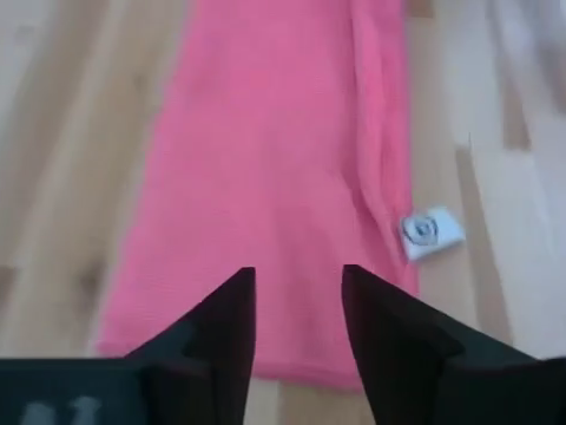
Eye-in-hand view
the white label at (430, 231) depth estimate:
193 mm
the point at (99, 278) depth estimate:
180 mm
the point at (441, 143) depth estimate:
218 mm
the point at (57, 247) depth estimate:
185 mm
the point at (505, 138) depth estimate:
222 mm
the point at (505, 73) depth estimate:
241 mm
